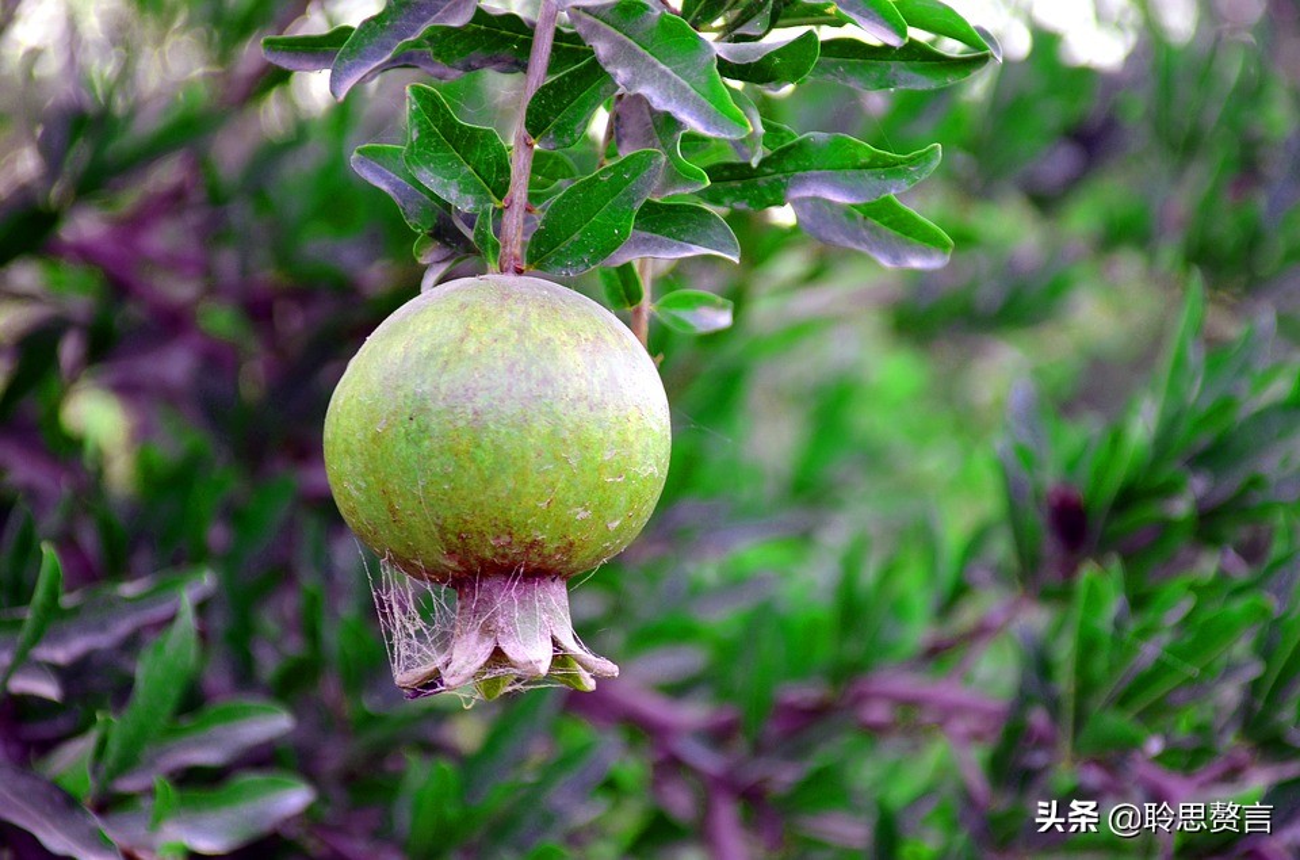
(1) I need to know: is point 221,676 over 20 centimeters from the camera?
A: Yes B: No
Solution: A: Yes
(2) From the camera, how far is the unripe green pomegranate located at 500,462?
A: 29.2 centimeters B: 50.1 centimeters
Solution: A: 29.2 centimeters
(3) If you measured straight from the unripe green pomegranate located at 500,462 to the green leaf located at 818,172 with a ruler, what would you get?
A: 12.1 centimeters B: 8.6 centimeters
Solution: B: 8.6 centimeters
